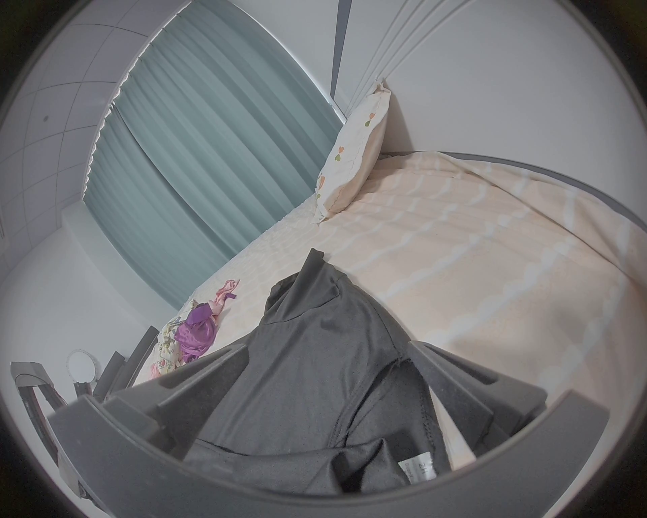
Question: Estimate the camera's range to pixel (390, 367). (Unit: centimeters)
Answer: 12.0 cm from the camera.

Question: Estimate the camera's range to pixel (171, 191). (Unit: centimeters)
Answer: 129.9 cm from the camera.

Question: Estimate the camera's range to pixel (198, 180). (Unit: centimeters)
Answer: 129.7 cm from the camera.

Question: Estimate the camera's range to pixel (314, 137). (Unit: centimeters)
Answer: 121.5 cm from the camera.

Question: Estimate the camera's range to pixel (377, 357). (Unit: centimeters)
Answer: 12.9 cm from the camera.

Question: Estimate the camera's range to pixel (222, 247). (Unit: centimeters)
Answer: 163.7 cm from the camera.

